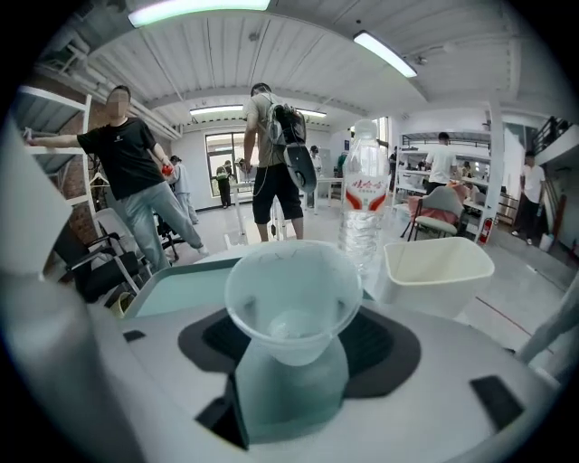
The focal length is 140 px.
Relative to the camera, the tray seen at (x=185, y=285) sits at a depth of 0.197 metres.
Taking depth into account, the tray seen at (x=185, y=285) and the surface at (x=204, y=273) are 0.040 metres apart.
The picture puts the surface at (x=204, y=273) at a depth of 0.223 metres.
